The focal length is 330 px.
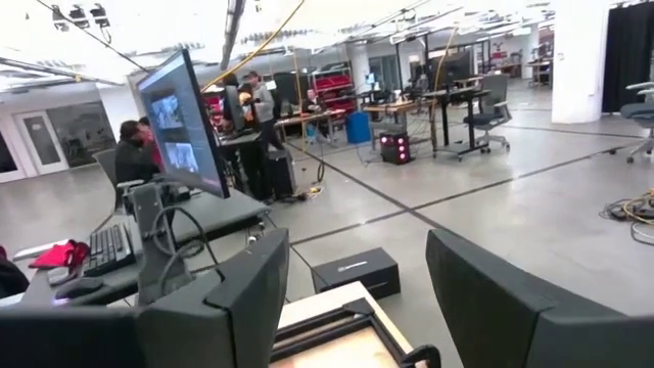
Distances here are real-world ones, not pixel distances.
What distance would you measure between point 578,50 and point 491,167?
258.4 centimetres

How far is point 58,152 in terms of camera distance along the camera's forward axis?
5.26 metres

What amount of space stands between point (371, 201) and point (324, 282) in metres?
1.89

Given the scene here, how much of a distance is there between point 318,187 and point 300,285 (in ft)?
7.35

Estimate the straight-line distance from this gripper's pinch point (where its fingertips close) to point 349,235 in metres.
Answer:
3.07

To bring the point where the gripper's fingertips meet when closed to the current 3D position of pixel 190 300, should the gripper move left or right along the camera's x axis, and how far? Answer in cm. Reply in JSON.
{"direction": "left", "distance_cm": 3.7}

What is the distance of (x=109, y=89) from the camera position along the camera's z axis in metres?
5.14

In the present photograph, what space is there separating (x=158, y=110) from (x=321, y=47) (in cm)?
496.8

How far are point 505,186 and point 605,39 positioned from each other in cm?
325.1

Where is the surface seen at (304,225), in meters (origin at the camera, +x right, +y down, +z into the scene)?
(-0.244, 0.432, 3.520)

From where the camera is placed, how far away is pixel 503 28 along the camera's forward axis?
5.96 metres

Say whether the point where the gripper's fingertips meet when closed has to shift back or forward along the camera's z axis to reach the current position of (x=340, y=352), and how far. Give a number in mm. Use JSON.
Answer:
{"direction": "forward", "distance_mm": 588}

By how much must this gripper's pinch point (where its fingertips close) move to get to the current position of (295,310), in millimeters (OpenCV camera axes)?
(-90, 302, 738)

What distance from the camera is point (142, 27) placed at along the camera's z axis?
472.3 cm

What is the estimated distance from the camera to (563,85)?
5262 mm

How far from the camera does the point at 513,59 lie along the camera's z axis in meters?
6.21

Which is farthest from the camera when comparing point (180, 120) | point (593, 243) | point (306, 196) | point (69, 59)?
point (69, 59)

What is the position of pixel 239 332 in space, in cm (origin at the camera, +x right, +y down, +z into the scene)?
(-1.7, 2.9, 6.5)

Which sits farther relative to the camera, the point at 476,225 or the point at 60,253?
the point at 476,225

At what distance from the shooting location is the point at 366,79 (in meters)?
5.96

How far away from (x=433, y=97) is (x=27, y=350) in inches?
208.21

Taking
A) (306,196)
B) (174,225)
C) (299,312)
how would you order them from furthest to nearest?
(306,196) → (174,225) → (299,312)

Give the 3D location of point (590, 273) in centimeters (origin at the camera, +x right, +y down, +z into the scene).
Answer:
(169.5, 57.3, 212.2)

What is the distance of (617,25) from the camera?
4.95 m

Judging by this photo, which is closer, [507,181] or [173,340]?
[173,340]

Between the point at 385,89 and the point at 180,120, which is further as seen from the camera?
the point at 385,89

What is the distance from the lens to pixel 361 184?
4.53 m
